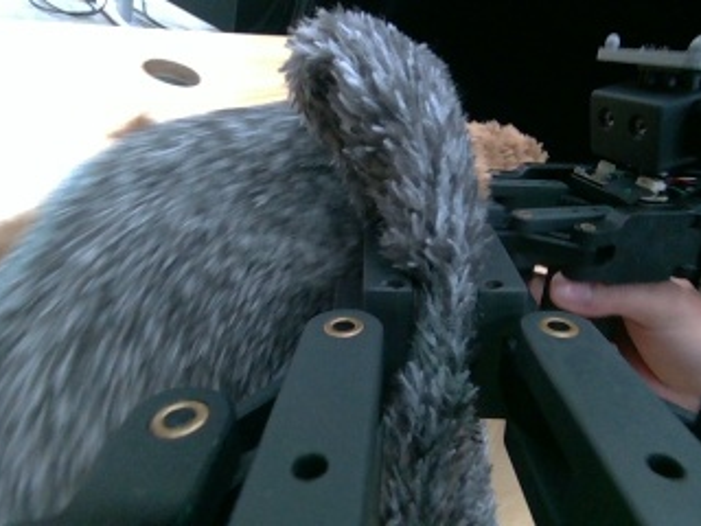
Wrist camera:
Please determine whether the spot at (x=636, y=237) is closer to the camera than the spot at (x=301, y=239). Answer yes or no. No
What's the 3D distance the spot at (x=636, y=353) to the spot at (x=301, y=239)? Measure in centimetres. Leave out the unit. 17.6
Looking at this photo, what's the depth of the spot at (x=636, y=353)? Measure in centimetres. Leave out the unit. 20.9
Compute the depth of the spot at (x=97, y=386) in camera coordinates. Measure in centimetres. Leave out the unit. 10.2
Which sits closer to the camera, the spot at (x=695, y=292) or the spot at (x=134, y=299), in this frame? spot at (x=134, y=299)
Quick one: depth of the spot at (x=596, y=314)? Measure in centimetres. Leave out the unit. 17.6
